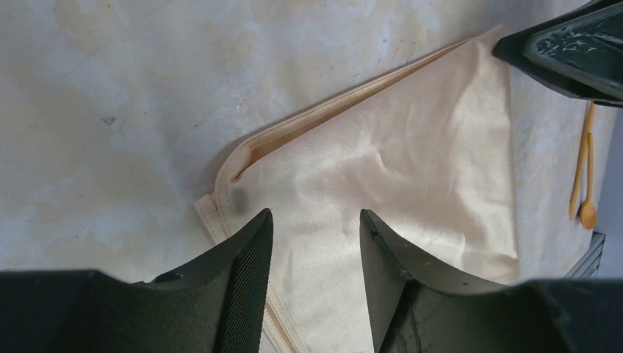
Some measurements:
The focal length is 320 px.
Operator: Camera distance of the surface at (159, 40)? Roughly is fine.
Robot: 13 centimeters
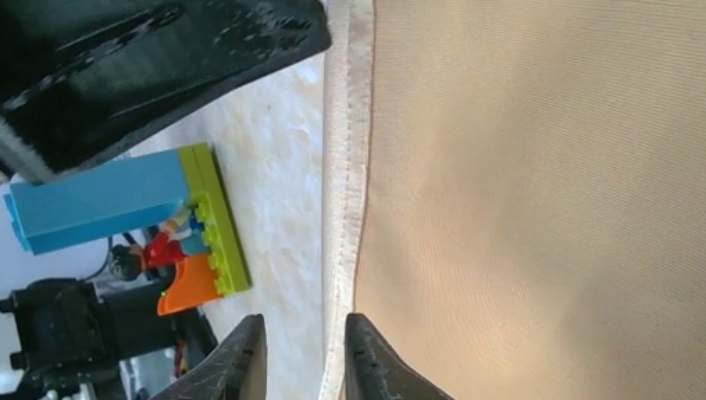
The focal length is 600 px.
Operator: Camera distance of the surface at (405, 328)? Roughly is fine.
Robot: 21 centimeters
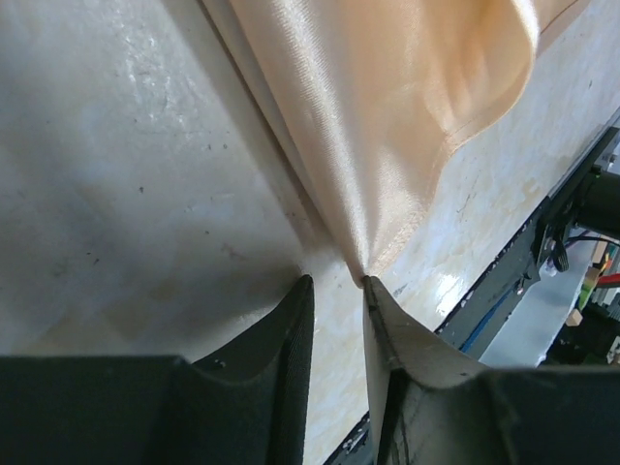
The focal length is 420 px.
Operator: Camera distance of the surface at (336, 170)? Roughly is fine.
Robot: 13 centimeters
